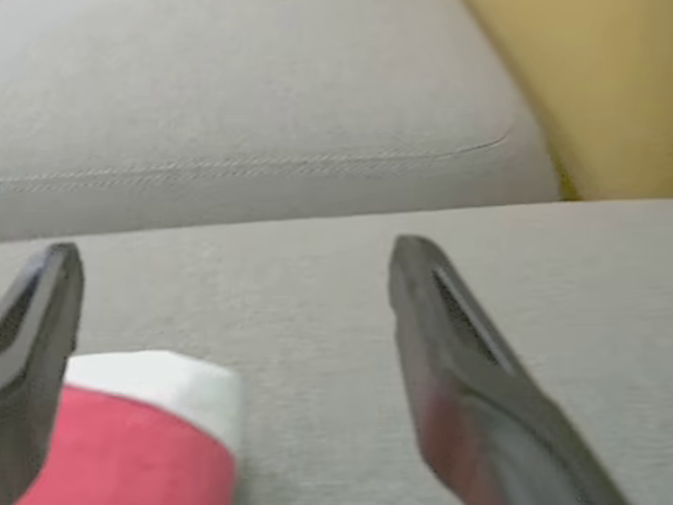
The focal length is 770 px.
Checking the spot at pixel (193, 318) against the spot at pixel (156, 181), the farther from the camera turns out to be the spot at pixel (156, 181).
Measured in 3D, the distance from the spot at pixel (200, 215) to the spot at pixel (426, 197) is 0.155 m.
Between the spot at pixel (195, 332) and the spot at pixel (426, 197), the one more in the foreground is the spot at pixel (195, 332).
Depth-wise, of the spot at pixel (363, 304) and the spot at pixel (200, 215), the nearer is the spot at pixel (363, 304).
